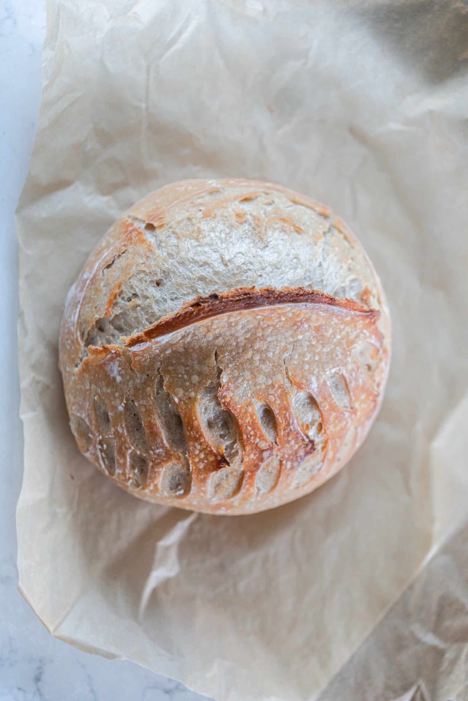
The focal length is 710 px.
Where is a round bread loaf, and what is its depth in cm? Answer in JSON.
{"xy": [225, 348], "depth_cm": 42.7}
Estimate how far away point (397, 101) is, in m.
0.543
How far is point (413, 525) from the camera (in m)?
0.522
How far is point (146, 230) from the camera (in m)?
0.464
